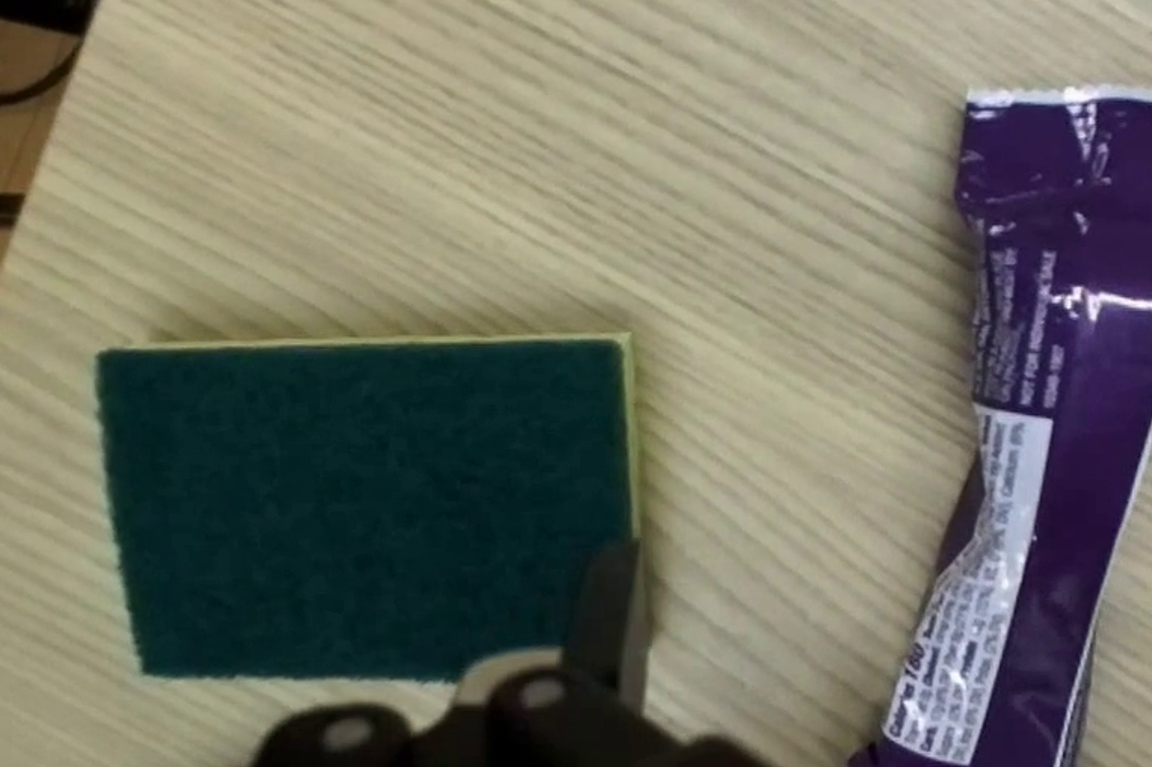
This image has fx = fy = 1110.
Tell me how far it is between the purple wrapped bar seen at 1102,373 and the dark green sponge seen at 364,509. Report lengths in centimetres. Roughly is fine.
About 14 centimetres.
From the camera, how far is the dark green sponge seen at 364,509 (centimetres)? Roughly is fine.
About 22 centimetres.
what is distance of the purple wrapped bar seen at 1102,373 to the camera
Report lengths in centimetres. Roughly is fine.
The depth is 19 centimetres.
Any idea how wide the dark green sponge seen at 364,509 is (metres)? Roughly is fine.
Around 0.07 metres across.
